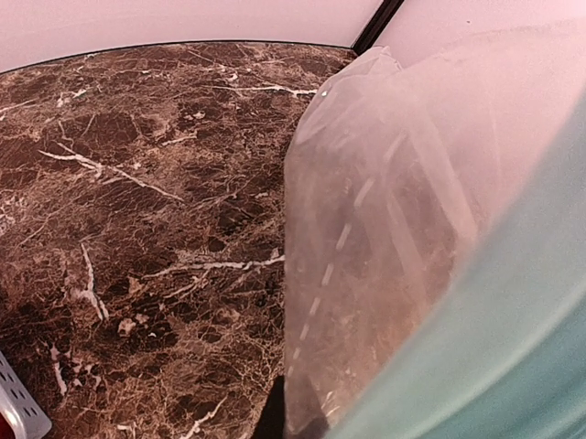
sensor-to-pixel column 233, row 254 distance: 29 cm.
distance from camera to pixel column 229, row 373: 23 cm.
depth separation pixel column 248, row 306 to pixel column 457, row 21: 23 cm.
real distance pixel column 211, row 306 to pixel column 229, row 373: 6 cm.
